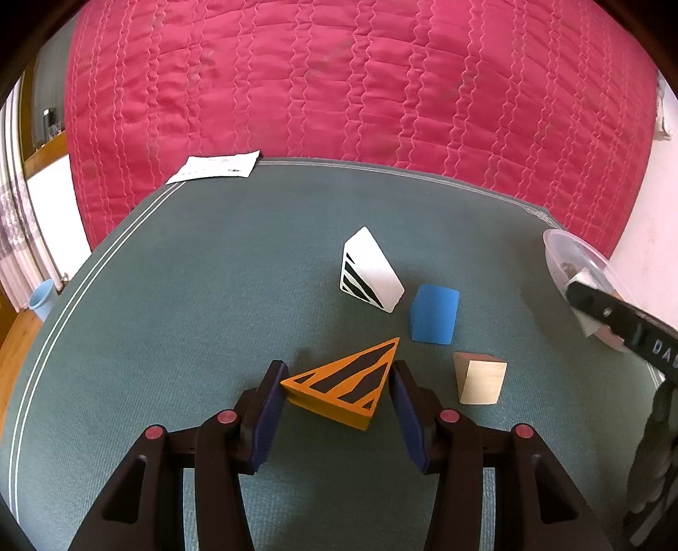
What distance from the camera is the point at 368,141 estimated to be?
40.5cm

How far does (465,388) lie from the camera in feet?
0.450

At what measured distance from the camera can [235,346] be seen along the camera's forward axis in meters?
0.153

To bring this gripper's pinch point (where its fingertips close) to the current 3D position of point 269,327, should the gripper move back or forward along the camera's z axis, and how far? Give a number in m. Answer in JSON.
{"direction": "forward", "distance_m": 0.035}

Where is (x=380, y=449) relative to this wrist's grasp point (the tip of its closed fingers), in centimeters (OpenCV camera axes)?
(2.1, 4.3, -1.3)

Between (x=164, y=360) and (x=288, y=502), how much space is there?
0.113m

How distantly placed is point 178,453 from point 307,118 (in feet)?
1.560

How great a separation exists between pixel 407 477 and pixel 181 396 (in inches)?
5.17

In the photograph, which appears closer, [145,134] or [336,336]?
[336,336]

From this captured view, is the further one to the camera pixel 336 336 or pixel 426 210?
pixel 426 210

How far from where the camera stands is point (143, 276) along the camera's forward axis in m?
0.184

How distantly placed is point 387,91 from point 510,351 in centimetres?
43.4

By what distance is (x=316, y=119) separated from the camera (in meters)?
0.375

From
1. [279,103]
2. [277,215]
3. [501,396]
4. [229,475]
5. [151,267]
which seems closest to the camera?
[229,475]

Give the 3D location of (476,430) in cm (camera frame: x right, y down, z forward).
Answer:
(4.2, 4.1, 6.5)

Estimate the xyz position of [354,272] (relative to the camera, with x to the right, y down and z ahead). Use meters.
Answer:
(0.009, -0.017, 0.175)

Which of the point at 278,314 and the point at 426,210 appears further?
the point at 426,210

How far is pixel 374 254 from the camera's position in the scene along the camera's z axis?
0.182 metres

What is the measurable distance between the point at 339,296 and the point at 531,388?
16.3 cm

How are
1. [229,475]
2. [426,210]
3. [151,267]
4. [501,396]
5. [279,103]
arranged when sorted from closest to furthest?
[229,475], [501,396], [151,267], [426,210], [279,103]

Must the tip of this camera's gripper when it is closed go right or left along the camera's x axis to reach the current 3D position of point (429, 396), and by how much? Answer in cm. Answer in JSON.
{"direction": "right", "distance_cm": 3.3}

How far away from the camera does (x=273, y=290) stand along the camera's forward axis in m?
0.189

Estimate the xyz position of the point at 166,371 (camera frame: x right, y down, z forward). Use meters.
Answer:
(-0.108, 0.046, 0.131)

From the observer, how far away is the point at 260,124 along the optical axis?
37.3 centimetres

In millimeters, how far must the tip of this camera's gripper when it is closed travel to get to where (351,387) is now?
29

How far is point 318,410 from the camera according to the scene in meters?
0.104

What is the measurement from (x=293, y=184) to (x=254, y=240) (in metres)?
0.143
